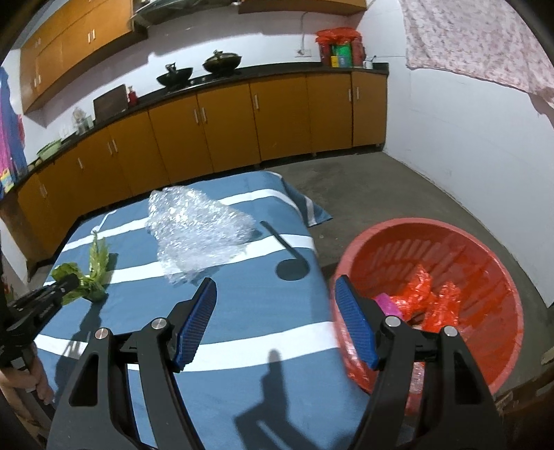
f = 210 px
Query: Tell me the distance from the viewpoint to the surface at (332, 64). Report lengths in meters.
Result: Around 1.499 m.
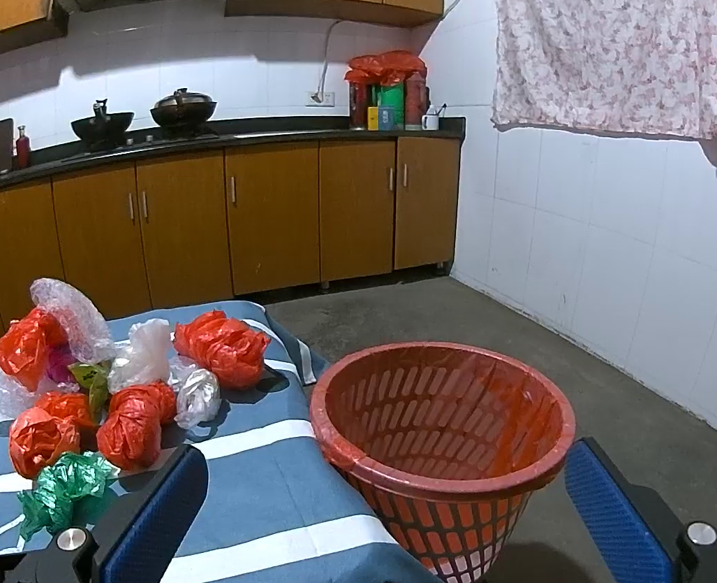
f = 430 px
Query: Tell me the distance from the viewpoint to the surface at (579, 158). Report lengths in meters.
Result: Around 1.416 m.
